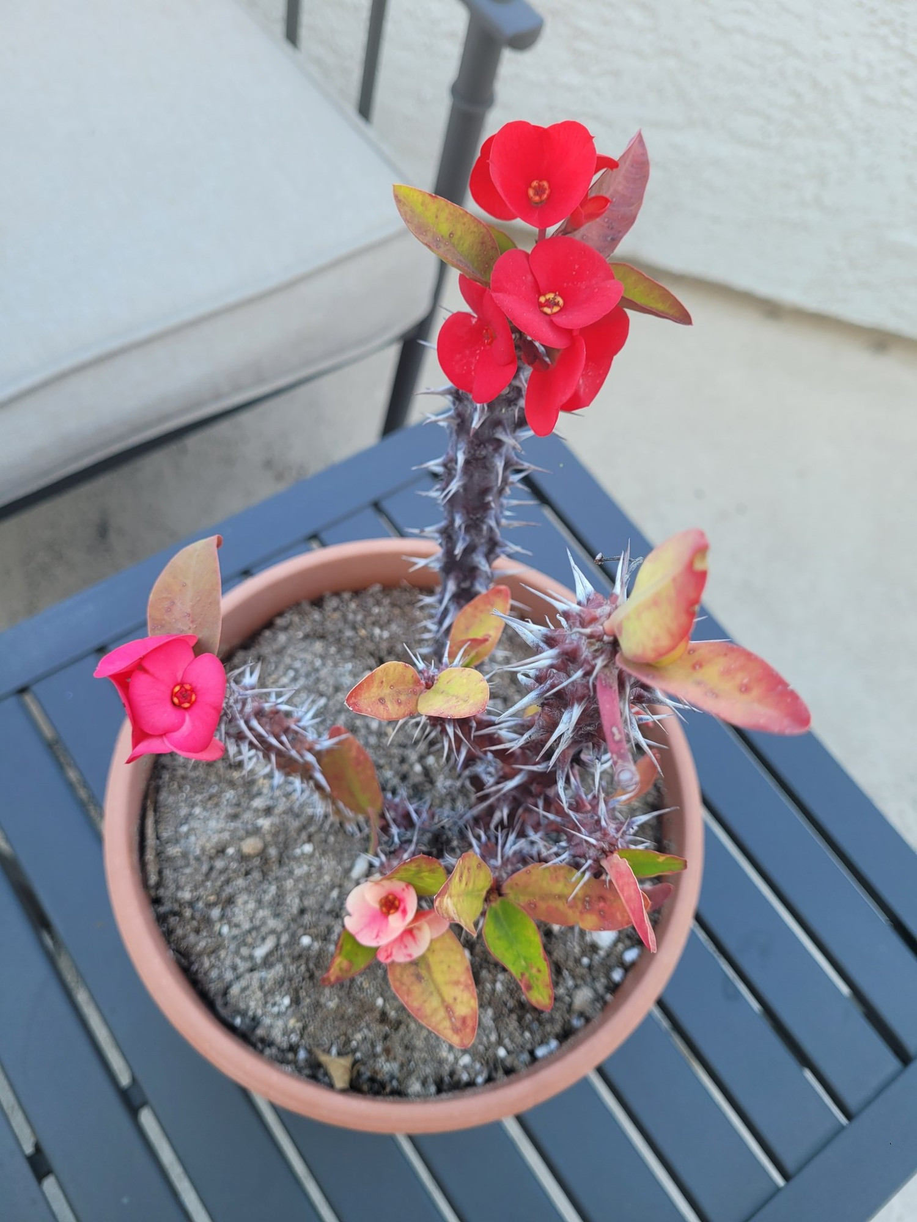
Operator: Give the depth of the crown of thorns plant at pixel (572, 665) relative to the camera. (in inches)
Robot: Approx. 11.8 inches
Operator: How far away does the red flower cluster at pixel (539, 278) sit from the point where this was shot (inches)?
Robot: Approx. 10.9 inches
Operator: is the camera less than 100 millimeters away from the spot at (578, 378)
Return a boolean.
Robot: False
